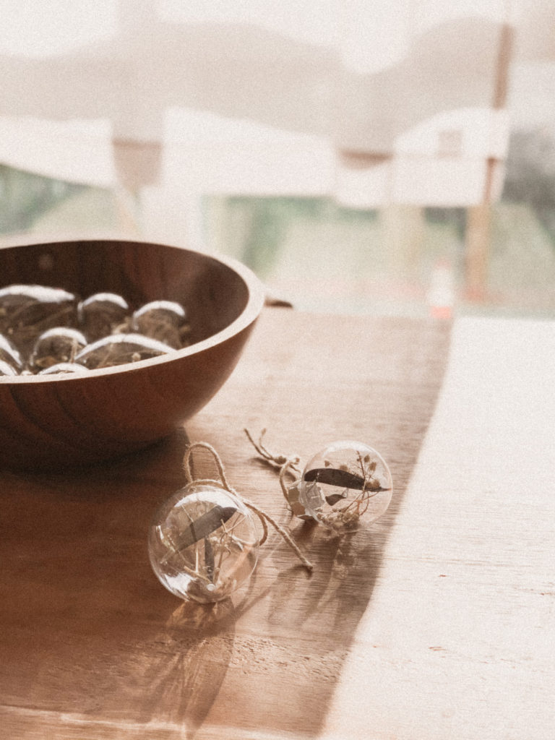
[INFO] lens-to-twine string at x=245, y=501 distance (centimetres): 60.3
